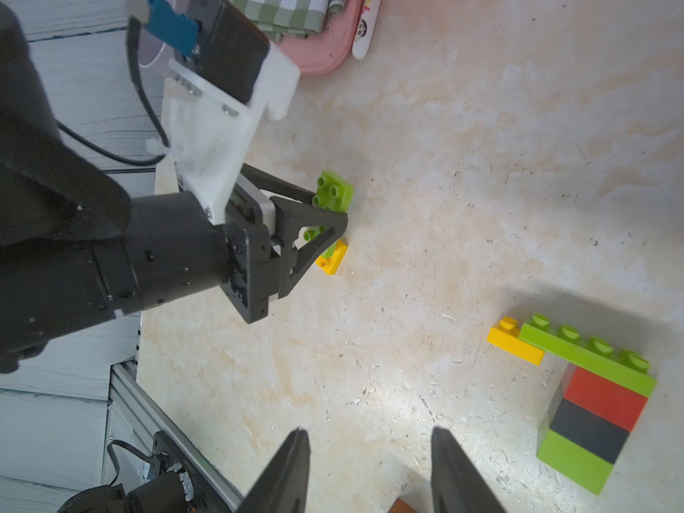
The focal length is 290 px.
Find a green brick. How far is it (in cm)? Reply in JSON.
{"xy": [623, 367], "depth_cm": 15.2}
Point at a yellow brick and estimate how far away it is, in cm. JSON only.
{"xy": [503, 334], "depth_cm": 18.2}
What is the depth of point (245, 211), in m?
0.15
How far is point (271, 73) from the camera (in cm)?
12.8
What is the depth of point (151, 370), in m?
0.50
